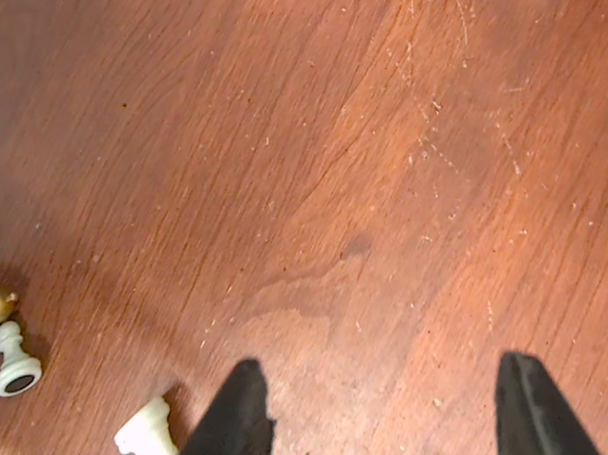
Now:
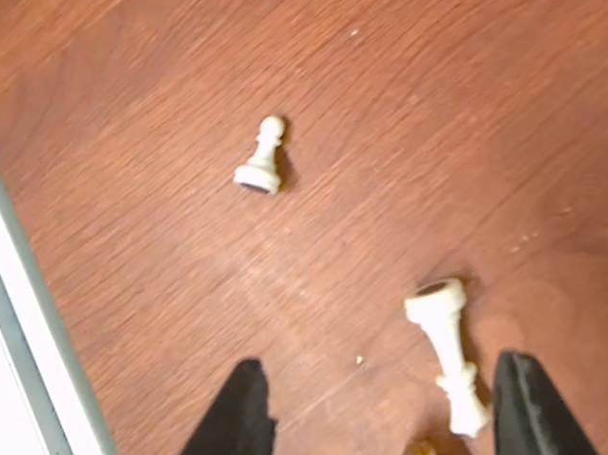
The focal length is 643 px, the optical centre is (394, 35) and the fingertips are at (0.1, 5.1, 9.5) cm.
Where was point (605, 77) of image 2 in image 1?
[226, 165]
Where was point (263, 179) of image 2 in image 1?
[26, 368]
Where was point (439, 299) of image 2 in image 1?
[137, 421]
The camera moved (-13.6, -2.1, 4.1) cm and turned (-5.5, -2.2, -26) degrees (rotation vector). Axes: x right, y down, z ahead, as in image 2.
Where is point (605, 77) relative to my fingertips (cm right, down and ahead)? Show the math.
Same point in image 1: (226, 165)
Lens distortion: small
Without the rotation = (226, 165) rotated by (5.5, 2.2, 26) degrees = (227, 24)
Parallax in x = 227 - 605 = -378 px
Pixels from centre = 227 - 394 = -167 px
Depth = (focal length * move right - pixels from centre * move ahead) / parallax = (643 * (-13.6) - (-167) * 4.1) / (-378) = (-8744.8 - (-684.7)) / (-378) = -8060.1 / (-378) = 21.3 cm
Right of the camera = (x - centre x) * depth / focal length = (605 - 394) * 21.3 / 643 = 7.0 cm
Down from the camera = (y - centre y) * depth / focal length = (77 - 35) * 21.3 / 643 = 1.4 cm
From the fingertips = (right, down, depth) - fingertips = (7.0, 1.4, 21.3) - (0.1, 5.1, 9.5) = (6.9, -3.7, 11.8) cm
Would the fingertips close on that exact spot? no
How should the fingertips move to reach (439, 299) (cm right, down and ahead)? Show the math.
Same point in image 1: (137, 421)
Lens distortion: small
Without the rotation = (137, 421) rotated by (5.5, 2.2, 26) degrees = (54, 203)
Parallax in x = 54 - 439 = -385 px
Pixels from centre = 54 - 394 = -340 px
Depth = (focal length * move right - pixels from centre * move ahead) / parallax = (643 * (-13.6) - (-340) * 4.1) / (-385) = (-8744.8 - (-1394)) / (-385) = -7350.8 / (-385) = 19.1 cm
Right of the camera ≈ 1.4 cm
Down from the camera ≈ 7.3 cm
From the fingertips = (right, down, depth) - fingertips = (1.4, 7.3, 19.1) - (0.1, 5.1, 9.5) = (1.3, 2.2, 9.6) cm
Would the fingertips close on that exact spot? no
